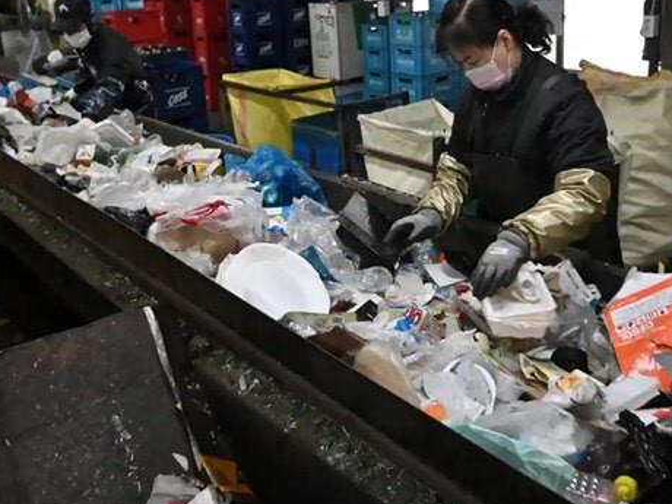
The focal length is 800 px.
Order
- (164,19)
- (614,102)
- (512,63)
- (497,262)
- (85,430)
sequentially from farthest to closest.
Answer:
1. (164,19)
2. (614,102)
3. (512,63)
4. (497,262)
5. (85,430)

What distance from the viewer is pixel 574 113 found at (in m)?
2.09

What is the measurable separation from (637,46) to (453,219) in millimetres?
3789

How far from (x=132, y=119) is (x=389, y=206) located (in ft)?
5.43

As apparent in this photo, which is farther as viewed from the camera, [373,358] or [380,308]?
[380,308]

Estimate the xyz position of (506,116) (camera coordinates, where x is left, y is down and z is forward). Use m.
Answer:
(-0.48, -0.38, 2.22)

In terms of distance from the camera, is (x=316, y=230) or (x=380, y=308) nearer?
(x=380, y=308)

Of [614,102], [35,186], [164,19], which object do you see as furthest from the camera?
[164,19]

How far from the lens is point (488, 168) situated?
2.31 m

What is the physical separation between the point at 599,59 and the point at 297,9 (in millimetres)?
2807

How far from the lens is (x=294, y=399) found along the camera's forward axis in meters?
1.41

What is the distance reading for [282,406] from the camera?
4.57 feet

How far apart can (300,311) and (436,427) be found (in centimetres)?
63

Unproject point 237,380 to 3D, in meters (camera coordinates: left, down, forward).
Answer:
(0.18, 0.24, 1.49)

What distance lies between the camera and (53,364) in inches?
56.2

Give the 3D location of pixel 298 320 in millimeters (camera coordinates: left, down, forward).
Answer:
(76, 140, 1634)

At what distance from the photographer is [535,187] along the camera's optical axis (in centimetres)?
223

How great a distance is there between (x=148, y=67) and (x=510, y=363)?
174 inches

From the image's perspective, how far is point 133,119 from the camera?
140 inches

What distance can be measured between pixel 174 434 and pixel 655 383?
850 mm

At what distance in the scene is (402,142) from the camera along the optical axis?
3.68 meters

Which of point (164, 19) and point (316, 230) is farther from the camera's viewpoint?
point (164, 19)

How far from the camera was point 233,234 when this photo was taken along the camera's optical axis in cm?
210
